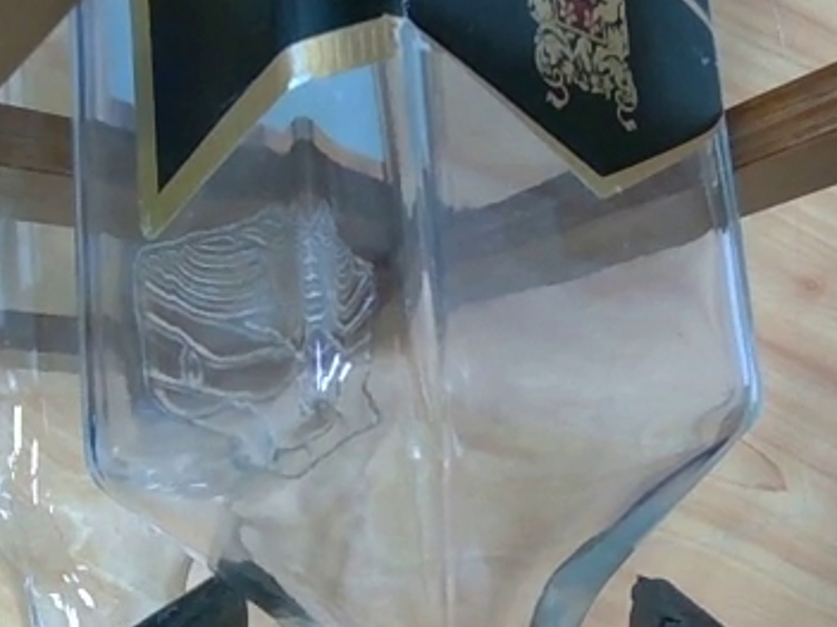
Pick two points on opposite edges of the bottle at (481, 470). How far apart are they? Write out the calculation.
True size ≈ 7.2 cm
Endpoints: (96, 470), (707, 470)
Apparent size = 707 - 96 = 611 px
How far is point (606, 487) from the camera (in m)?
0.11
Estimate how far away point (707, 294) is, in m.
0.12
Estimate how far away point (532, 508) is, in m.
0.11
